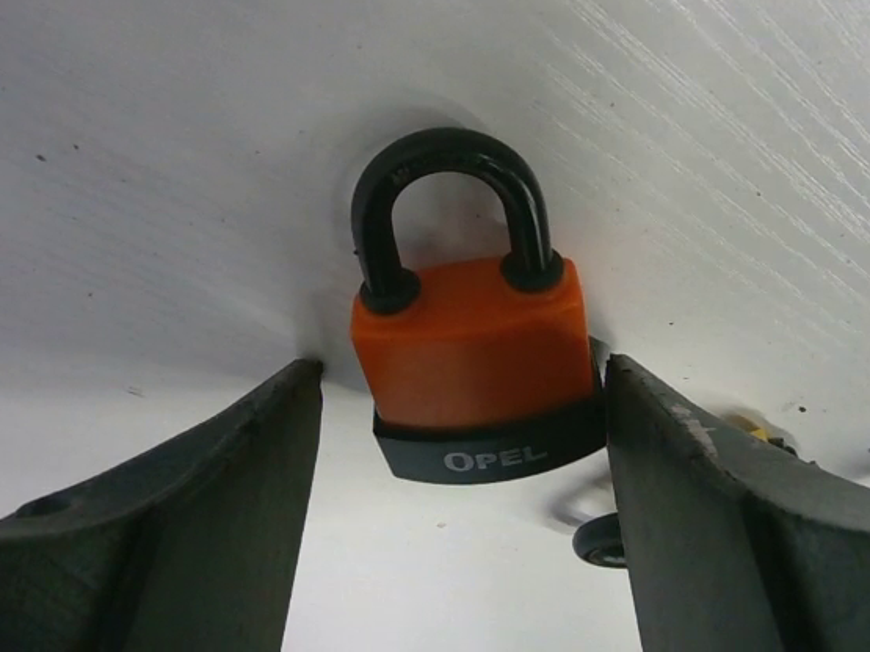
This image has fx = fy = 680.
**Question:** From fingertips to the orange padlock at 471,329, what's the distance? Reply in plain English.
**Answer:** Measured at the fingertips, my distance to the orange padlock at 471,329 is 3.7 cm.

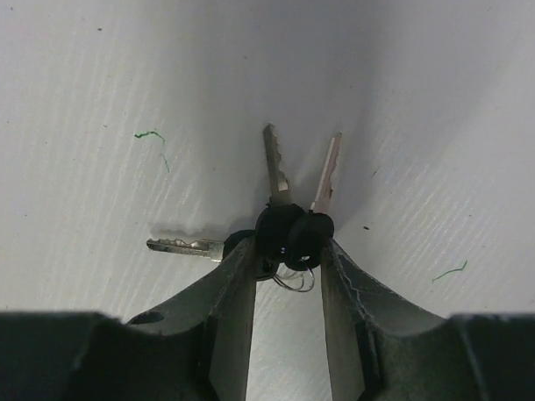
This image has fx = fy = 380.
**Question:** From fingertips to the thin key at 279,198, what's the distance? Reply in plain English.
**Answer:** Measured at the fingertips, my distance to the thin key at 279,198 is 1.8 cm.

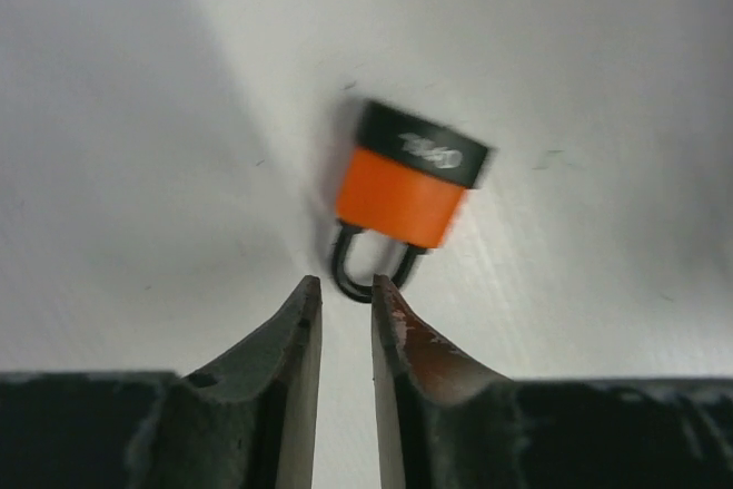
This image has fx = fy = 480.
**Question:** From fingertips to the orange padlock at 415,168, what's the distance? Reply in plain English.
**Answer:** Measured at the fingertips, my distance to the orange padlock at 415,168 is 4.3 cm.

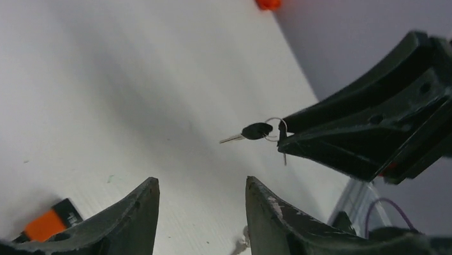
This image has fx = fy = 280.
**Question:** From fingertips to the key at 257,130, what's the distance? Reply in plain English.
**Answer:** Measured at the fingertips, my distance to the key at 257,130 is 12.3 cm.

